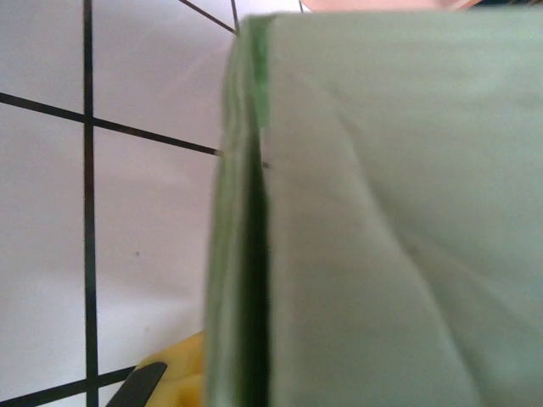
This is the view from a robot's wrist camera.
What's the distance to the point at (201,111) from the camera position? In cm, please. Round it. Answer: ~19 cm.
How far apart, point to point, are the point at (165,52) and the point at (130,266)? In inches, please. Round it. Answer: ~5 in.
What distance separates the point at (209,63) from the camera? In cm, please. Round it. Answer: ~20 cm.
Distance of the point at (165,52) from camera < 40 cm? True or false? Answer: True.
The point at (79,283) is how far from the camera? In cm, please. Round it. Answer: ~12 cm.
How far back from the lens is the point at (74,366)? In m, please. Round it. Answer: ~0.11 m.
